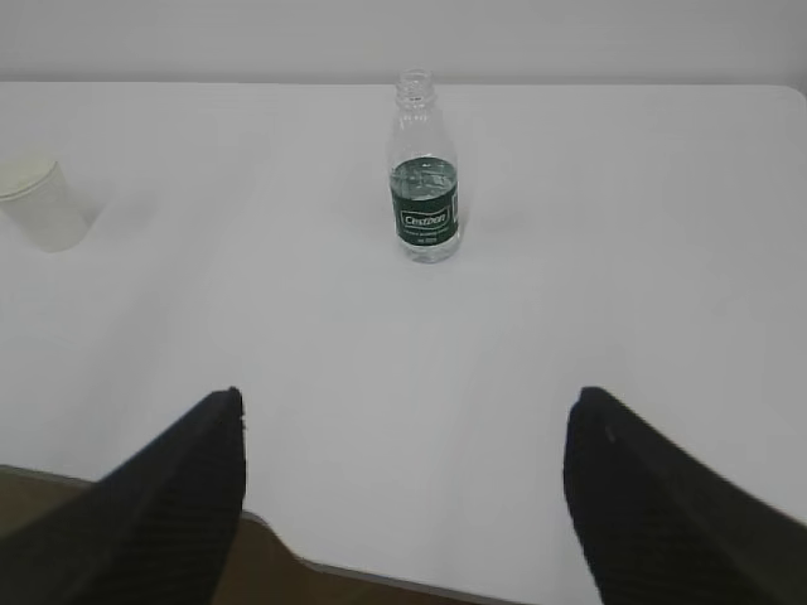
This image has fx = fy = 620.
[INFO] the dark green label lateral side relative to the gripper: right
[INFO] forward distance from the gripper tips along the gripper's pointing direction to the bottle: 39.5 centimetres
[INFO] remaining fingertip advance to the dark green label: 40.2 centimetres
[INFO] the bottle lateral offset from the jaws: 2.5 centimetres right
